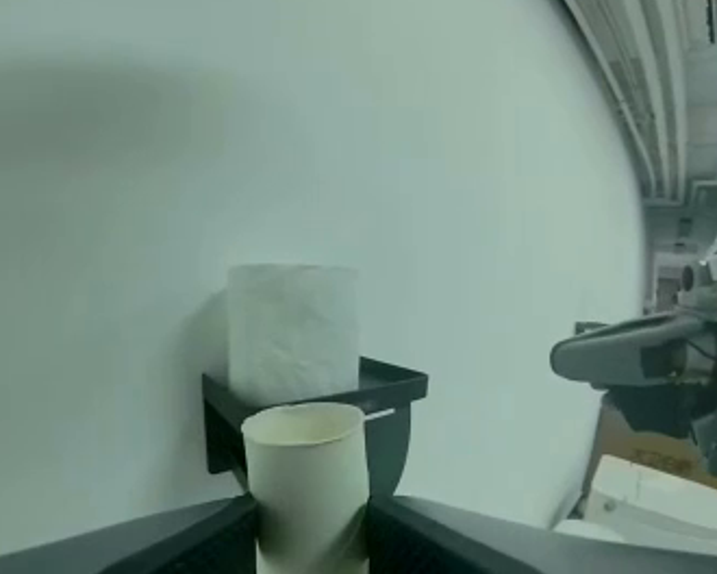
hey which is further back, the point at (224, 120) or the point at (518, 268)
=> the point at (518, 268)
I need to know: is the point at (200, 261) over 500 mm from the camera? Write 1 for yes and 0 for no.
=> 0
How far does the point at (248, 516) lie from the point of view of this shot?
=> 74 mm
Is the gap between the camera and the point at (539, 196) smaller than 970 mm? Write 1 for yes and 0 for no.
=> 1
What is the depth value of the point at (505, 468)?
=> 657 mm
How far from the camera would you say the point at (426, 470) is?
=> 441 mm
